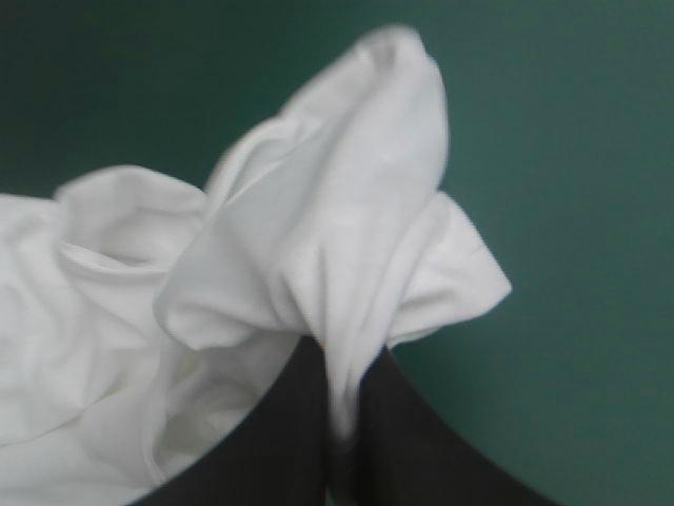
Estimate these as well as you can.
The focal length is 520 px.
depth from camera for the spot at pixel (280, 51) 10.9 in
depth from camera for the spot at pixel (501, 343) 9.9 in
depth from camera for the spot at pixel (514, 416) 9.8 in
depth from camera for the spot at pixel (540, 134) 9.9 in
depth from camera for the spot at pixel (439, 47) 10.1 in
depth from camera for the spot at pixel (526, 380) 9.8 in
